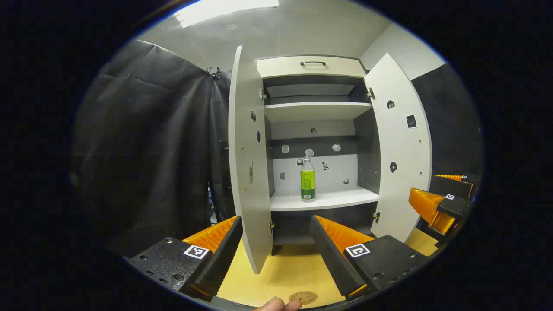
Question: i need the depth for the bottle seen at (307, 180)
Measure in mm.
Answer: 543 millimeters from the camera.

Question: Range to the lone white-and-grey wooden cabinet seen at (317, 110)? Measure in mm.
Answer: 566 millimeters.

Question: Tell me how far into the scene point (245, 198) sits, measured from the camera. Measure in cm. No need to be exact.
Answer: That's 28 centimeters.

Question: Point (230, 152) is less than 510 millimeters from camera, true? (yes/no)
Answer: yes

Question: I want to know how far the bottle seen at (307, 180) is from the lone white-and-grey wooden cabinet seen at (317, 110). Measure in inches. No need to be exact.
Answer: It's about 14 inches.

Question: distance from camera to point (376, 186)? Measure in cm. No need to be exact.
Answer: About 47 centimeters from the camera.

